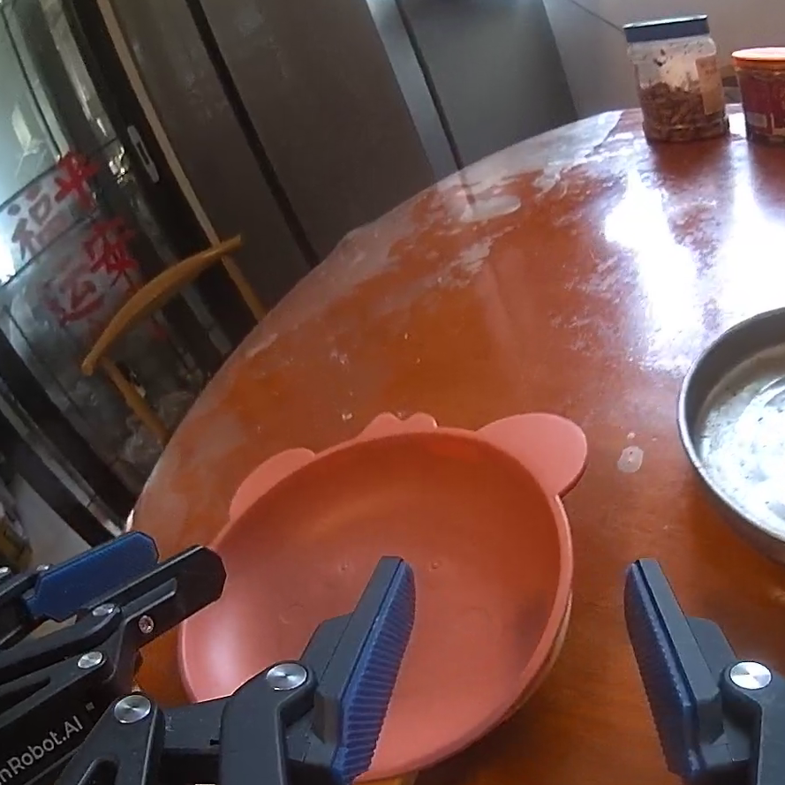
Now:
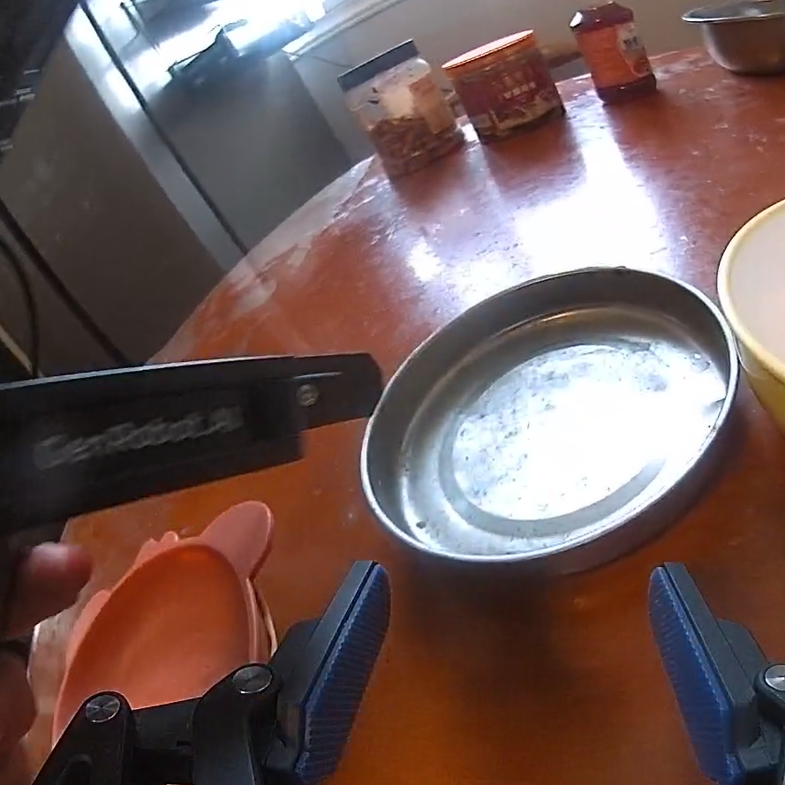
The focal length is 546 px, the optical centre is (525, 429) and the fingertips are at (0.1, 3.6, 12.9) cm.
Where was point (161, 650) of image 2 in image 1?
[383, 536]
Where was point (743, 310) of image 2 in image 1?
out of view
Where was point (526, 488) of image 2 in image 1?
out of view
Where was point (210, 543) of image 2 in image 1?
[494, 443]
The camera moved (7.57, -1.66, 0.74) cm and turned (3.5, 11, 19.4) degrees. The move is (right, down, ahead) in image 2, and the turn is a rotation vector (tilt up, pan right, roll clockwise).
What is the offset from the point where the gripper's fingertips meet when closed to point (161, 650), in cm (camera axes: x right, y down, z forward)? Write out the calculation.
Match in image 1: (383, 536)
Lens distortion: too large to triangulate
Estimated depth ≈ 17.5 cm
Right of the camera ≈ -15.1 cm
Down from the camera ≈ 9.1 cm
From the fingertips = (right, down, depth) − fingertips = (-15.1, 9.1, 17.5) − (0.1, 3.6, 12.9) = (-15.2, 5.5, 4.6) cm
If I closed now, would that point be between the fingertips? no
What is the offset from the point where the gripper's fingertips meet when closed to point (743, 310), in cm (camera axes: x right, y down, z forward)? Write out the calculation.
Match in image 1: out of view, so can't triangulate
Estimated depth ≈ 14.5 cm
Right of the camera ≈ 6.2 cm
Down from the camera ≈ -3.4 cm
From the fingertips = (right, down, depth) − fingertips = (6.2, -3.4, 14.5) − (0.1, 3.6, 12.9) = (6.1, -7.0, 1.6) cm
If I closed now, would that point be between the fingertips? no
